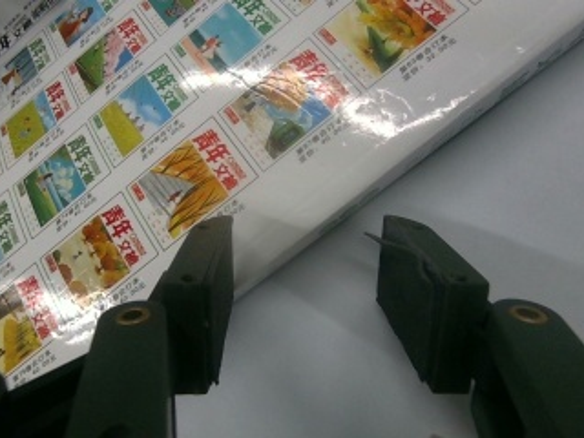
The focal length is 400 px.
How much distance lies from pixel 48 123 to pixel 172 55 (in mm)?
62

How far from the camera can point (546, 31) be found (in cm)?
10.9

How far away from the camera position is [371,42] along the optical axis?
0.404 feet

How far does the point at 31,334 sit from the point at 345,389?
97mm

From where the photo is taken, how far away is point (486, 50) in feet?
0.368

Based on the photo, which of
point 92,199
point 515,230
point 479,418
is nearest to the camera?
point 479,418

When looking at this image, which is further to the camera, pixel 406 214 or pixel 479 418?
pixel 406 214

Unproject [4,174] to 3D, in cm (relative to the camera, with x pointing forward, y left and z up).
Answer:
(15.7, 11.9, 1.9)

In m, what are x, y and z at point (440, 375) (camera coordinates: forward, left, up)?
(0.071, -0.026, -0.028)

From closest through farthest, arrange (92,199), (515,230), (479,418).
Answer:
1. (479,418)
2. (515,230)
3. (92,199)

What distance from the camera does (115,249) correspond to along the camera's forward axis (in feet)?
0.389

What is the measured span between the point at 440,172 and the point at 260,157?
0.054 m

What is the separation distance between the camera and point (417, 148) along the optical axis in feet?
0.364

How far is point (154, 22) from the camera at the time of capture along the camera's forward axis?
0.153m

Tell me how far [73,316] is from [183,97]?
0.254 feet

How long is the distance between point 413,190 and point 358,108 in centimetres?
2.9

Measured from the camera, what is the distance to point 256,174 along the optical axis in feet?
0.397

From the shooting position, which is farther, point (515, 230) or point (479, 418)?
point (515, 230)

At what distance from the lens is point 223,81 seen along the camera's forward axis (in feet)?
0.412

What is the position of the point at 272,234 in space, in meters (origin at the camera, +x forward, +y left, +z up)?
(0.105, 0.005, -0.004)

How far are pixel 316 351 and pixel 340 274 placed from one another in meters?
0.023

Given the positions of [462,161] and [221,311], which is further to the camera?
[462,161]

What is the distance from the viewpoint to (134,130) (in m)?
0.135
